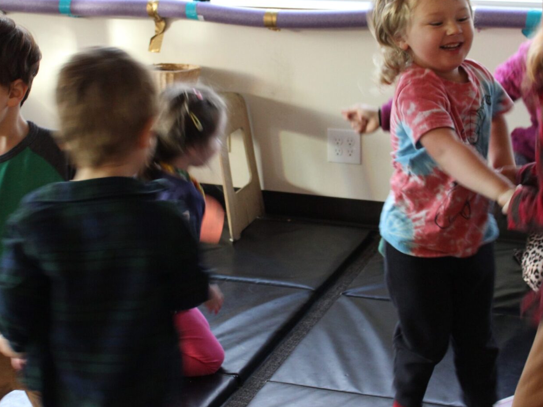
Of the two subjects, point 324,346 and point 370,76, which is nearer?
point 324,346

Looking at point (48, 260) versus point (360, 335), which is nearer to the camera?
point (48, 260)

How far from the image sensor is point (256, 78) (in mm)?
3168

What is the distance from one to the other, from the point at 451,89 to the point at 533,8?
4.98 ft

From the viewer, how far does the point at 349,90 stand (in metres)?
3.03

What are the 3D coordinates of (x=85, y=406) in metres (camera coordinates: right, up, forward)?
(-0.23, -0.25, 1.06)

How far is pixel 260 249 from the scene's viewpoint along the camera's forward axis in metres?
2.94

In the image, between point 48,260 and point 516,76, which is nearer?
point 48,260

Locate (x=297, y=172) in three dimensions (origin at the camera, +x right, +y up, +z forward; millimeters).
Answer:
(98, 121, 3235)

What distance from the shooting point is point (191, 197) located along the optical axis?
1.61 metres

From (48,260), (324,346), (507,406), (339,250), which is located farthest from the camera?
(339,250)

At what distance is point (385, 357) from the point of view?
218cm

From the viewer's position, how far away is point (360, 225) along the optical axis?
10.4 ft

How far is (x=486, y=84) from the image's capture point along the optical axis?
1.59 m

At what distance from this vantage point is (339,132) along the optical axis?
3105mm

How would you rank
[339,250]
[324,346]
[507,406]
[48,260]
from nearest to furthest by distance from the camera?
[48,260], [507,406], [324,346], [339,250]

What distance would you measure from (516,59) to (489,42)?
14.2 inches

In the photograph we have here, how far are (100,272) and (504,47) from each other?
82.5 inches

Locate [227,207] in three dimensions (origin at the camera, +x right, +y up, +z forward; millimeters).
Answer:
(-159, -16, 3034)

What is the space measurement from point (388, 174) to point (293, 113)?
0.42 metres

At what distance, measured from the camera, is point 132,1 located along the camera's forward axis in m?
3.20

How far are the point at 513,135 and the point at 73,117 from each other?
1875 millimetres

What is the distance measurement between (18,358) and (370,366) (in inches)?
44.0
